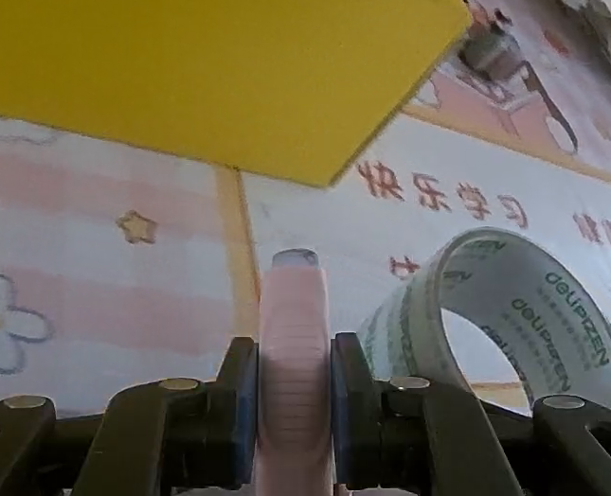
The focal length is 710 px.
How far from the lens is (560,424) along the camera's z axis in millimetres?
87

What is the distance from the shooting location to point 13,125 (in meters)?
0.278

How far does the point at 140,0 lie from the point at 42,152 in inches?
3.14

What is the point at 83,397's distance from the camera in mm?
232

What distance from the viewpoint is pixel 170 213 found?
0.980ft

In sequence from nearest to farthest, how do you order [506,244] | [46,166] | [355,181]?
[506,244], [46,166], [355,181]

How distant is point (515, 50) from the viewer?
53.4 cm

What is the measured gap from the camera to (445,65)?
1.731 ft

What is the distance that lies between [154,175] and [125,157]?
0.050 ft

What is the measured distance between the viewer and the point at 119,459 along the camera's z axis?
78 millimetres

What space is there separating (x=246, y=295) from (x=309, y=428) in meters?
0.180

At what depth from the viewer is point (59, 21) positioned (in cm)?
24.3

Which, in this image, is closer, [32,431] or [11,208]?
[32,431]

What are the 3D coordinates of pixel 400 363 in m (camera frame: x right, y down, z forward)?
(0.026, 0.032, 0.190)

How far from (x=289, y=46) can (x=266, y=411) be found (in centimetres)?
19.0

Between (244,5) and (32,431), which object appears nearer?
(32,431)

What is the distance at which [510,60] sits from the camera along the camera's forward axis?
53.3 cm

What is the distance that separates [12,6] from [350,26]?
0.434 feet

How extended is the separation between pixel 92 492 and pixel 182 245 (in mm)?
224

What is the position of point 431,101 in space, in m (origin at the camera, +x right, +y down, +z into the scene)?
(0.088, -0.101, 0.482)

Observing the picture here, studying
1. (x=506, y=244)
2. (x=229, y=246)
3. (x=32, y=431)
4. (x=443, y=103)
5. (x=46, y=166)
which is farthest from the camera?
(x=443, y=103)

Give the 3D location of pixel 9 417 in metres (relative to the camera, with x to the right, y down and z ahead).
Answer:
(-0.040, 0.024, 0.089)
